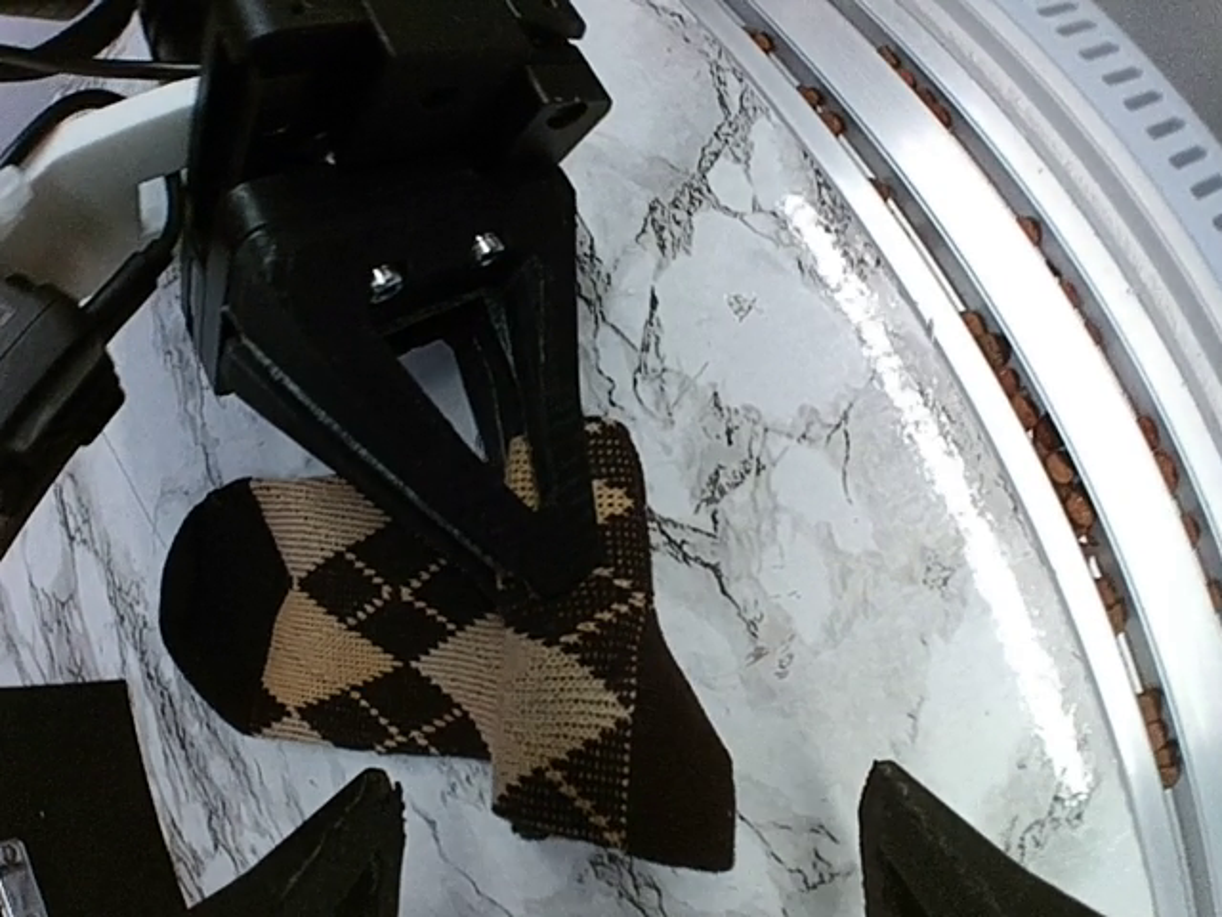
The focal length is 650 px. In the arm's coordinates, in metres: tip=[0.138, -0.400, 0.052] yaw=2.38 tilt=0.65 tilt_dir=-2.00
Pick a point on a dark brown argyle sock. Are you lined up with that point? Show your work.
Dark brown argyle sock: pixel (316, 621)
Where the gripper would land if lowered vertically: (637, 797)
Offset right in the picture ≈ -0.094 m
Offset up in the picture ≈ 0.026 m
Picture right, in the arm's axes = (cos(yaw), sin(yaw)) = (cos(2.38), sin(2.38)) = (-0.724, 0.690)
Picture up, in the arm's axes = (-sin(yaw), cos(yaw)) = (-0.690, -0.724)
Move = offset right × picture right + offset up × picture up = -0.094 × (-0.724, 0.690) + 0.026 × (-0.690, -0.724) = (0.050, -0.084) m
Target = tip + move = (0.138, -0.400) + (0.050, -0.084) = (0.188, -0.484) m
Distance to move = √(0.050² + (-0.084)²) = 0.098 m
Lined up (within 0.02 m)? 0.098 ≥ 0.02, so no
